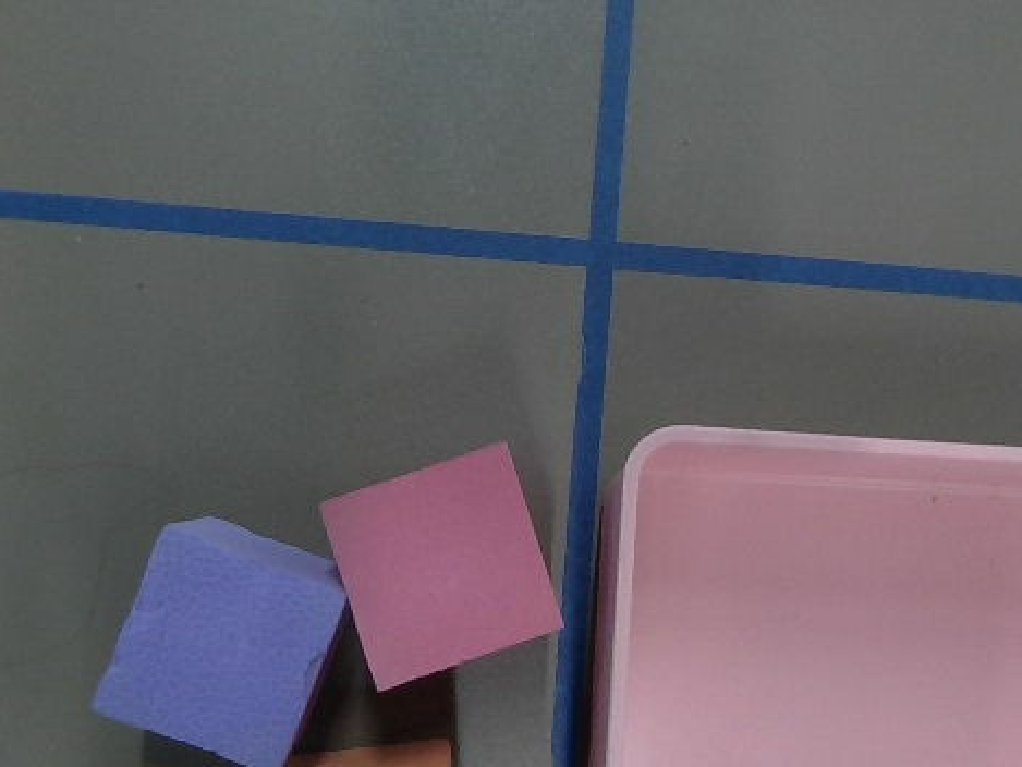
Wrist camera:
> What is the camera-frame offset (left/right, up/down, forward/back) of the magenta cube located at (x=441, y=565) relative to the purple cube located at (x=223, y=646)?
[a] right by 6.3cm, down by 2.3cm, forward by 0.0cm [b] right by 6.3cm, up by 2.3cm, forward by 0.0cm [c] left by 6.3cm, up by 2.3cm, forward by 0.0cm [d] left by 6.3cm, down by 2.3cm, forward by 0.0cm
b
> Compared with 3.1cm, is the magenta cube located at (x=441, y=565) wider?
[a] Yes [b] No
a
